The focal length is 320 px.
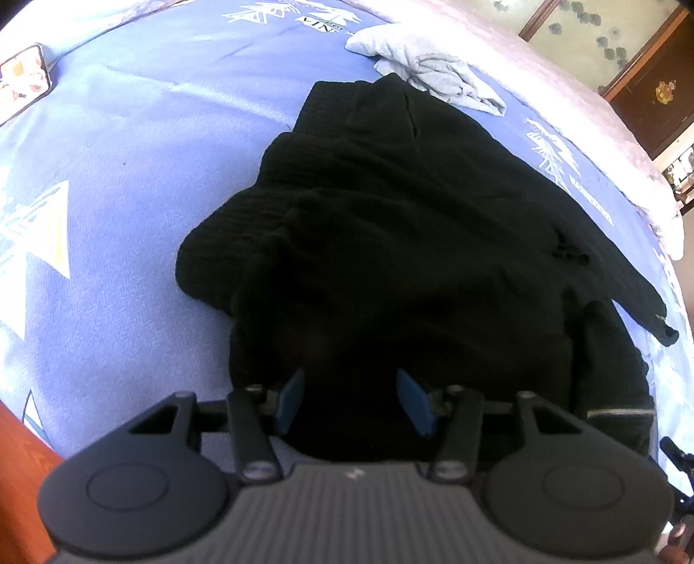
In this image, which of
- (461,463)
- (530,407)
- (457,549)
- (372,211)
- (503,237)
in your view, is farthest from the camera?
(503,237)

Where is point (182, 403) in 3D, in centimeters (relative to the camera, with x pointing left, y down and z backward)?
(5.1, 3.2, -8.3)

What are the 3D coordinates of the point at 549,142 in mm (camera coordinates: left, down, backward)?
(-433, -345, -561)

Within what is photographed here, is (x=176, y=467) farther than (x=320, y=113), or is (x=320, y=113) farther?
(x=320, y=113)

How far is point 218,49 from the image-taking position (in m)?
0.28

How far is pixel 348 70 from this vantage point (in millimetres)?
348

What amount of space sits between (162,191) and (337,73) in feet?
0.92

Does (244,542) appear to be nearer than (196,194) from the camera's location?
Yes

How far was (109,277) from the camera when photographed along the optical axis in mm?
143

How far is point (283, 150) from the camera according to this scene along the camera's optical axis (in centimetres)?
19.0

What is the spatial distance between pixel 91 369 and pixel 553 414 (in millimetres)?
197

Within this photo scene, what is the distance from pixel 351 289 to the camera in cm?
16.1

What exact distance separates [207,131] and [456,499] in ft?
0.90

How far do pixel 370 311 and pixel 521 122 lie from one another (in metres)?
0.63

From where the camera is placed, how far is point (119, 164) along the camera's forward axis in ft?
0.56

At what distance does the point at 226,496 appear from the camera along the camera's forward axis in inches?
1.93

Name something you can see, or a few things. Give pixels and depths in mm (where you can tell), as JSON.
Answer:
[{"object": "wooden cabinet", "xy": [651, 87]}, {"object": "grey garment", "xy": [434, 65], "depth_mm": 344}, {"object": "blue bedsheet", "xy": [130, 195], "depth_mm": 167}, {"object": "phone", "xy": [22, 78]}]

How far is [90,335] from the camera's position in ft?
0.41
